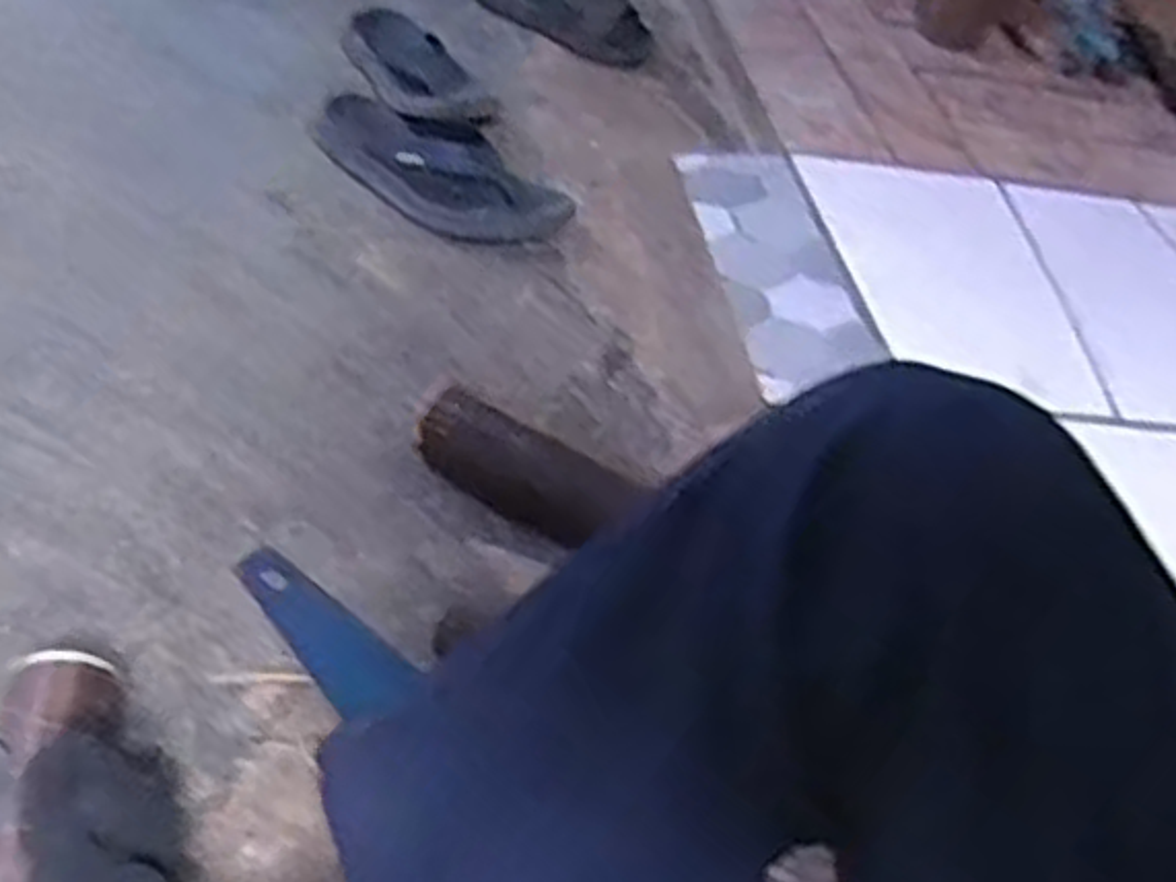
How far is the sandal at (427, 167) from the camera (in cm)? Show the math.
Opposite edges: (334, 97), (539, 241)
Actual size ≈ 24.7 cm
Size in the image = √((539 − 334)² + (241 − 97)²) = 251 px
Focal length ≈ 1230 px
Distance = focal length × actual size ÷ size in the image = 1230 × 24.7 ÷ 251 = 121.0 cm
